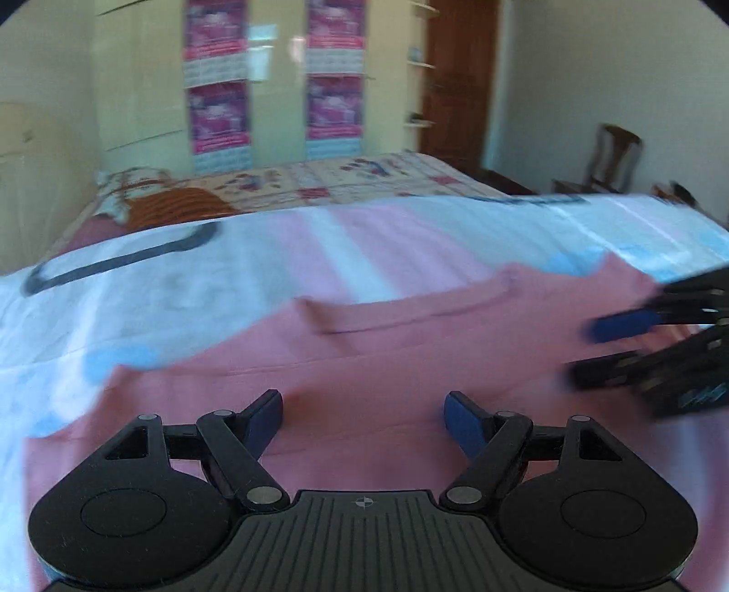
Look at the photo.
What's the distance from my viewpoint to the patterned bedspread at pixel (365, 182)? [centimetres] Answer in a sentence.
The camera sees the patterned bedspread at pixel (365, 182) at a depth of 135.2 centimetres.
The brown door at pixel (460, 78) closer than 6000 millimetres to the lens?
Yes.
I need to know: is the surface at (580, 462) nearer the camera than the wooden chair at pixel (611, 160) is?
Yes.
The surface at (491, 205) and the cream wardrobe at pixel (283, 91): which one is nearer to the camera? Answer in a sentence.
Between the surface at (491, 205) and the cream wardrobe at pixel (283, 91), the lens is nearest to the surface at (491, 205).
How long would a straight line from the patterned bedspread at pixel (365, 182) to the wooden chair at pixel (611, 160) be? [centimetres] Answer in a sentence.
A string stretched from the patterned bedspread at pixel (365, 182) to the wooden chair at pixel (611, 160) would measure 197.1 centimetres.
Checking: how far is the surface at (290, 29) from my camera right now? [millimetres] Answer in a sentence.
Looking through the camera, the surface at (290, 29) is about 1478 millimetres away.
